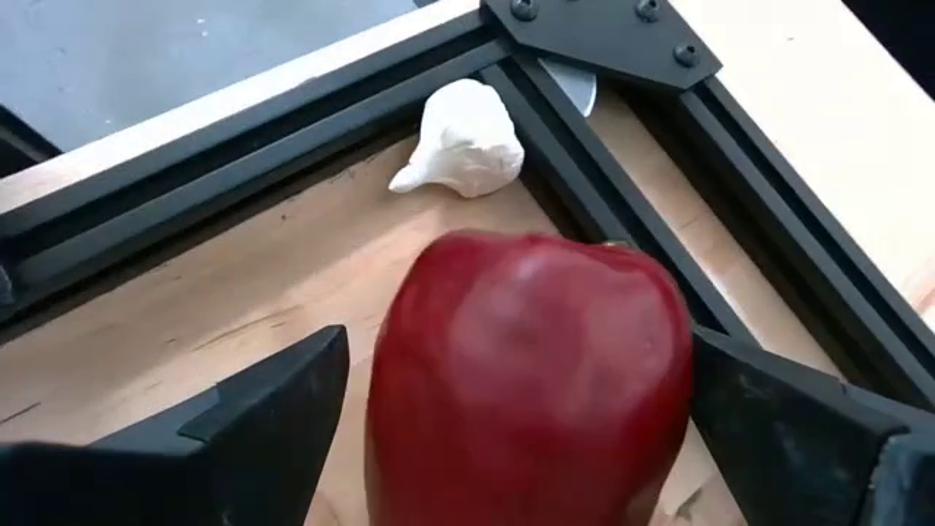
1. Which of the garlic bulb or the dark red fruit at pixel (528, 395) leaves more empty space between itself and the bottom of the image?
The garlic bulb
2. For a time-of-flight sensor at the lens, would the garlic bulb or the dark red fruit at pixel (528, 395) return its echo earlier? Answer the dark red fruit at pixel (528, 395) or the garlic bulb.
The dark red fruit
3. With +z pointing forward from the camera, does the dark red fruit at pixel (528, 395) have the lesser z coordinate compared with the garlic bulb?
Yes
